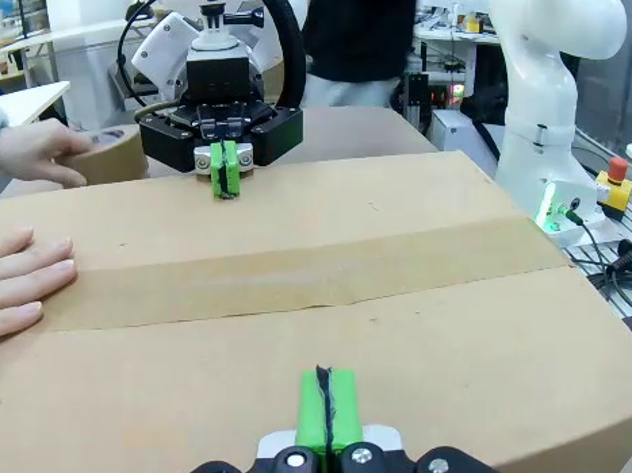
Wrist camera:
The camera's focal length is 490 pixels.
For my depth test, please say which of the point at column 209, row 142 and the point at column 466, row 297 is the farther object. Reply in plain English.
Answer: The point at column 209, row 142 is more distant.
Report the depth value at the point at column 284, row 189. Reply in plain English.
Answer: Depth: 12.1 inches.
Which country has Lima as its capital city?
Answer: Peru has Lima as its capital city.
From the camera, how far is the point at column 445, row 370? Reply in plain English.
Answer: Looks like 7.0 inches.
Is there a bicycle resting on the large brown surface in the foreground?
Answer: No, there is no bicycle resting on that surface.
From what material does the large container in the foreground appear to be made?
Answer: Brown cardboard
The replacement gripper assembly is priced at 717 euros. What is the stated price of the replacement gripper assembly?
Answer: The replacement gripper assembly is priced at 717 euros.
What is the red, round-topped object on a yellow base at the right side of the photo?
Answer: An emergency stop button
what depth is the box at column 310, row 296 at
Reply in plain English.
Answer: Roughly 8.7 inches from the viewpoint.
